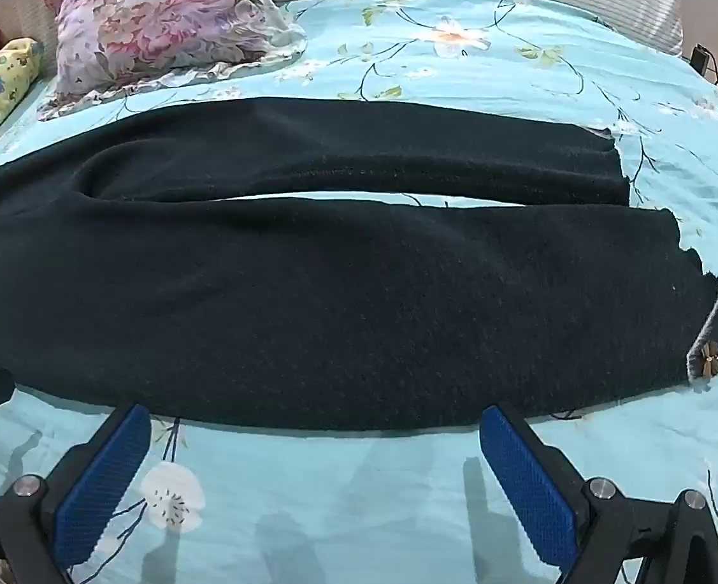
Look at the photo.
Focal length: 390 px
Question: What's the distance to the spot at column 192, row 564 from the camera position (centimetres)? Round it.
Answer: Roughly 11 centimetres.

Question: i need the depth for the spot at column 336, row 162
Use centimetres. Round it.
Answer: Roughly 25 centimetres.

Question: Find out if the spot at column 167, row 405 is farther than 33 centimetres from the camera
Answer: Nope.

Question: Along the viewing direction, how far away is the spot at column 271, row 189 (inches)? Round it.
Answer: Roughly 10 inches.

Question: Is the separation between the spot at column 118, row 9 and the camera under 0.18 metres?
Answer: Nope.

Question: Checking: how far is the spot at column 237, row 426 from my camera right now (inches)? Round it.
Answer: Roughly 6 inches.

